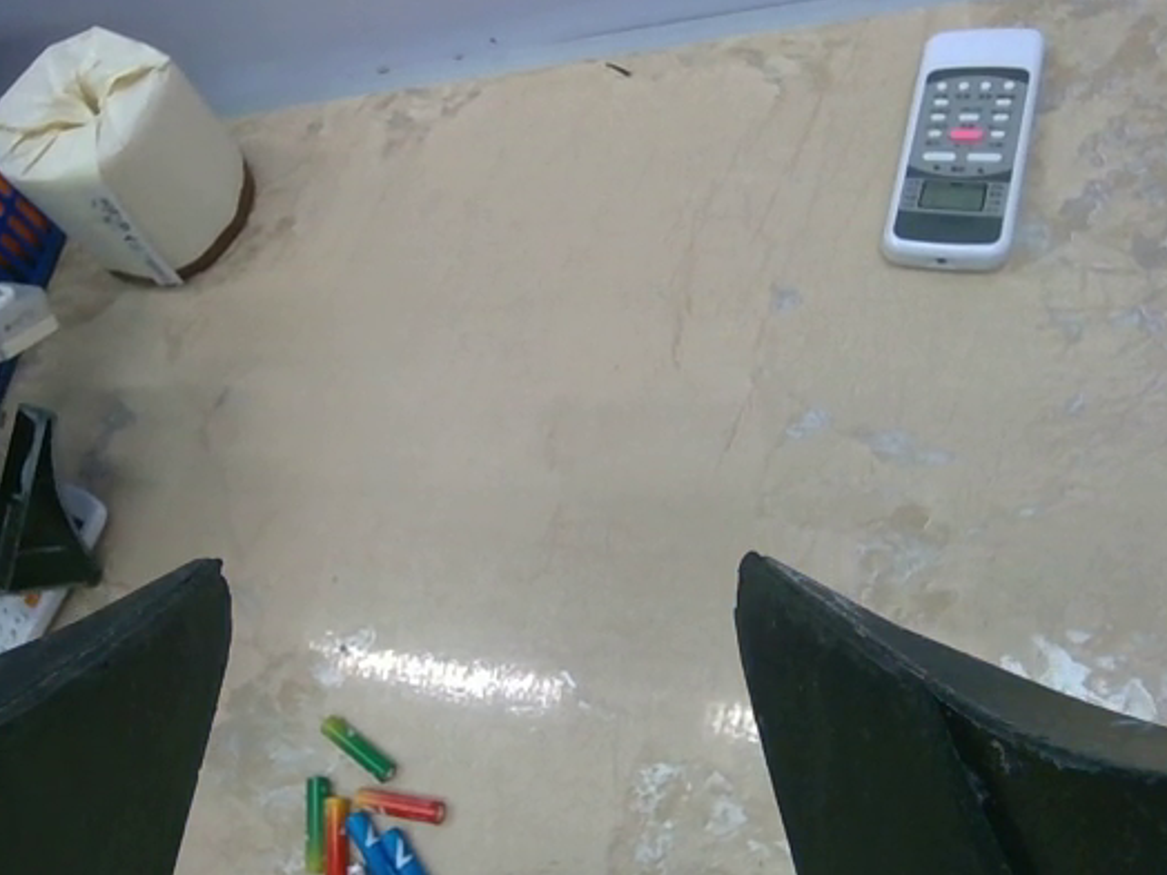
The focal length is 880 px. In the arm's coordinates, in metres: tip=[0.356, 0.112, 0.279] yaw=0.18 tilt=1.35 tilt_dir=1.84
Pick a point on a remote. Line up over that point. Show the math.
Remote: at (952, 217)
Spot straight below the gripper: (711, 769)
Offset right in the picture ≈ 0.139 m
Offset up in the picture ≈ 0.233 m
Picture right, in the arm's axes = (cos(yaw), sin(yaw)) = (cos(0.18), sin(0.18)) = (0.984, 0.179)
Picture up, in the arm's axes = (-sin(yaw), cos(yaw)) = (-0.179, 0.984)
Move = offset right * picture right + offset up * picture up = 0.139 * (0.984, 0.179) + 0.233 * (-0.179, 0.984) = (0.095, 0.254) m
Goal = tip + move = (0.356, 0.112) + (0.095, 0.254) = (0.451, 0.366) m
Length of the move = sqrt(0.095^2 + 0.254^2) = 0.271 m
Already lined up (within 0.02 m)? 0.271 >= 0.02, so no
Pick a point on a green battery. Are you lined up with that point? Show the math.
Green battery: at (352, 744)
Spot straight below the gripper: (711, 769)
Offset right in the picture ≈ -0.167 m
Offset up in the picture ≈ 0.017 m
Picture right, in the arm's axes = (cos(yaw), sin(yaw)) = (cos(0.18), sin(0.18)) = (0.984, 0.179)
Picture up, in the arm's axes = (-sin(yaw), cos(yaw)) = (-0.179, 0.984)
Move = offset right * picture right + offset up * picture up = -0.167 * (0.984, 0.179) + 0.017 * (-0.179, 0.984) = (-0.167, -0.013) m
Goal = tip + move = (0.356, 0.112) + (-0.167, -0.013) = (0.189, 0.099) m
Length of the move = sqrt((-0.167)^2 + (-0.013)^2) = 0.168 m
Lined up (within 0.02 m)? 0.168 >= 0.02, so no
